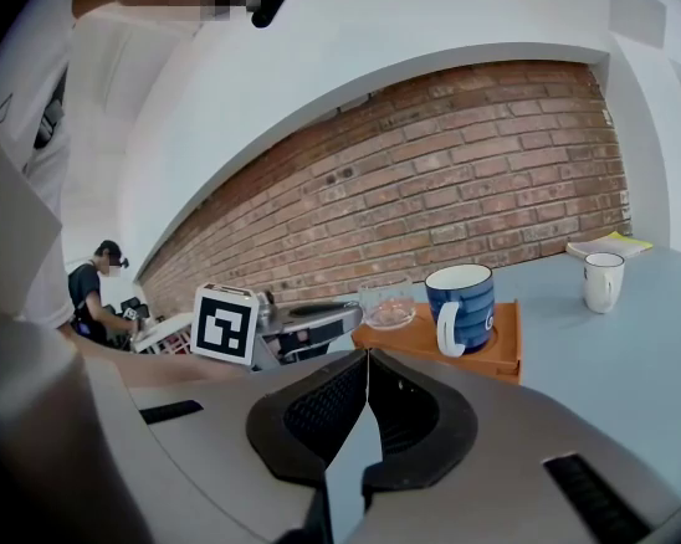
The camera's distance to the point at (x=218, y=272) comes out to 112.7 centimeters.
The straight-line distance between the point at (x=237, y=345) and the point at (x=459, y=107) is 76.3 centimeters.
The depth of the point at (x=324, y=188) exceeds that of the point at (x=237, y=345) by 49.4 centimeters.
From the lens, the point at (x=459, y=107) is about 38.4 centimeters away.
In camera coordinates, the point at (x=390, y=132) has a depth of 50.1 centimeters.
